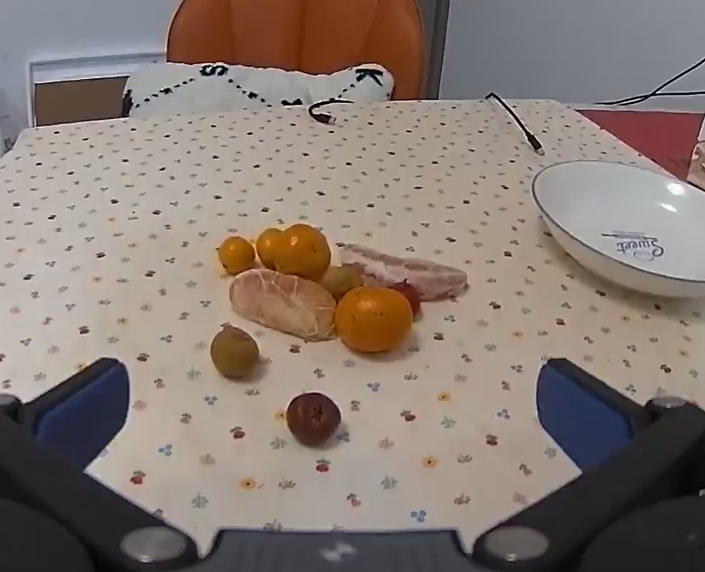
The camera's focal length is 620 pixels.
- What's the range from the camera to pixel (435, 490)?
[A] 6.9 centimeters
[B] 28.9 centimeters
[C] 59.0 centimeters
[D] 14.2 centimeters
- B
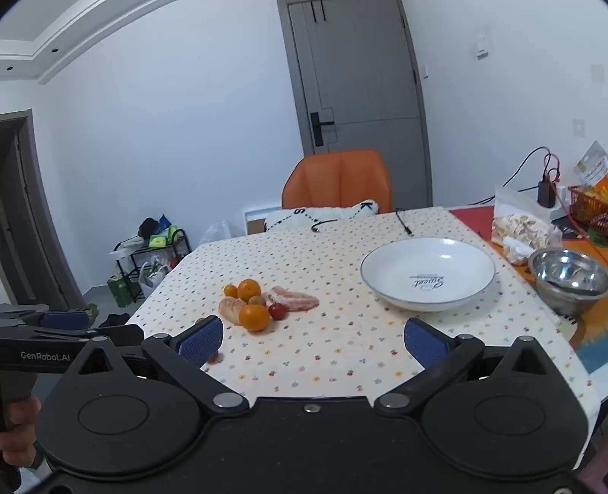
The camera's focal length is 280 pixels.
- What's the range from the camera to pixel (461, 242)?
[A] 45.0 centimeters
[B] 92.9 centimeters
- A
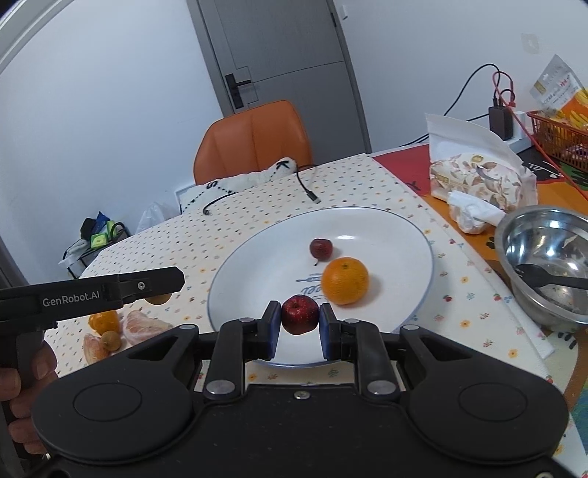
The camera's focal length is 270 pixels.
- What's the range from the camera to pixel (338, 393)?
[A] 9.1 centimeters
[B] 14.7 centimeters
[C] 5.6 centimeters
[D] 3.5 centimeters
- C
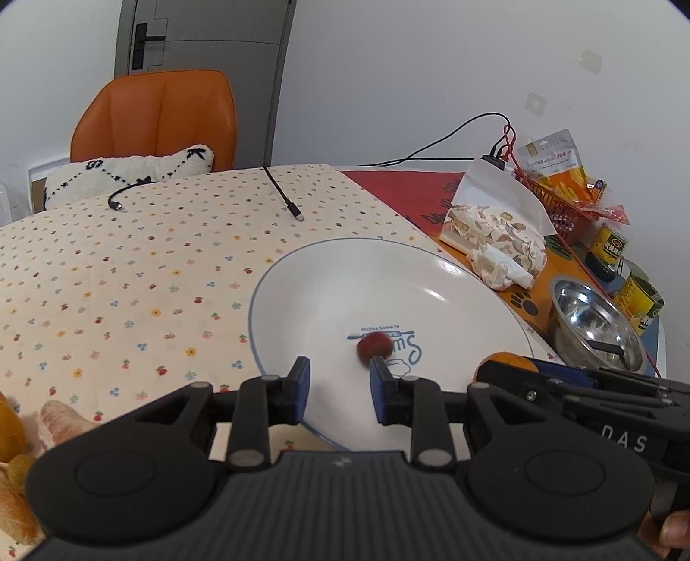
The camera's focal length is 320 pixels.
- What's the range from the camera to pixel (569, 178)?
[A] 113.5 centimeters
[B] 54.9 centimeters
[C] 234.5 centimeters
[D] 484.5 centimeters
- B
